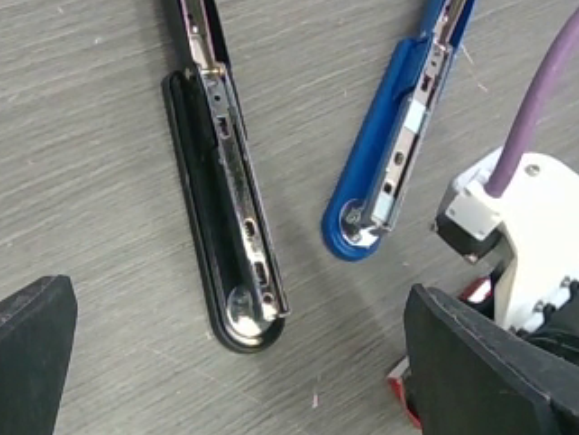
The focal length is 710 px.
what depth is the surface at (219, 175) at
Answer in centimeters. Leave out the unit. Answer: 36.5
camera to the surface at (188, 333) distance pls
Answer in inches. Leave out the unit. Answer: 14.6
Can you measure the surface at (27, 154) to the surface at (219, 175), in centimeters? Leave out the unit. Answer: 9.7
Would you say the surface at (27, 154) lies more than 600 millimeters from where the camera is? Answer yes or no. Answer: no
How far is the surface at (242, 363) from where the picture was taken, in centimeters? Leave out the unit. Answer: 38.0
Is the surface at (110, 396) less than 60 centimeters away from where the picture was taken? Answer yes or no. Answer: yes
